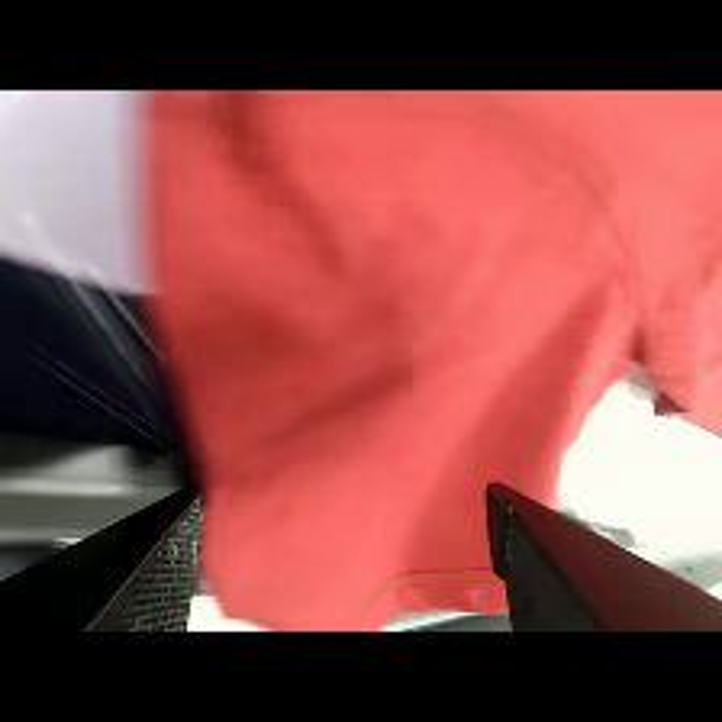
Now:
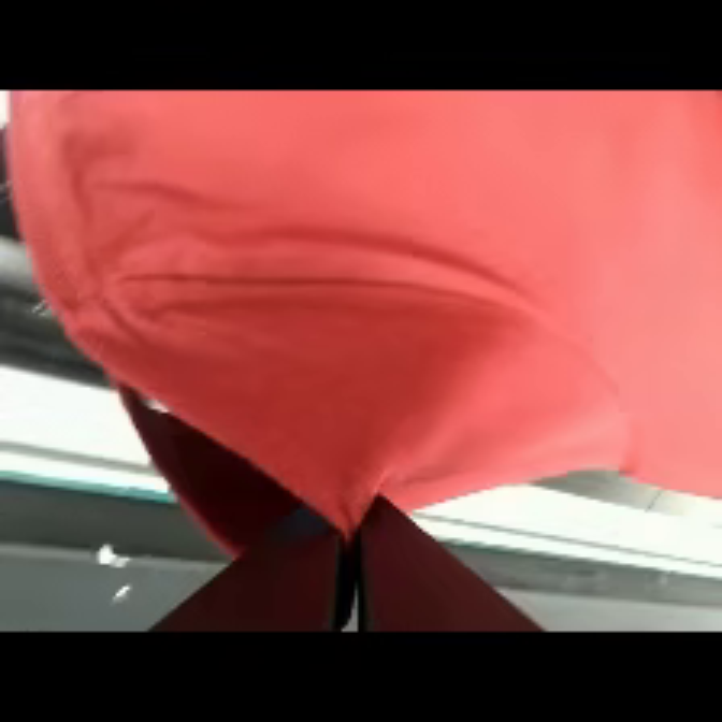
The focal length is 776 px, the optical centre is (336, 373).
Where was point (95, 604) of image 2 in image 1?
out of view
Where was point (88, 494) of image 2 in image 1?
out of view
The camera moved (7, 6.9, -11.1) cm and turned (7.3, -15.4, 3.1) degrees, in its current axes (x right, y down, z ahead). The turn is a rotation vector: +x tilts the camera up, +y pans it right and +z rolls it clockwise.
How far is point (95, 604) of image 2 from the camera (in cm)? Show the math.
Same point in image 1: out of view, so can't triangulate
Depth by eye: about 33.9 cm
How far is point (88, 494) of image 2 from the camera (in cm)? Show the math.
Same point in image 1: out of view, so can't triangulate
Depth by eye: about 30.8 cm
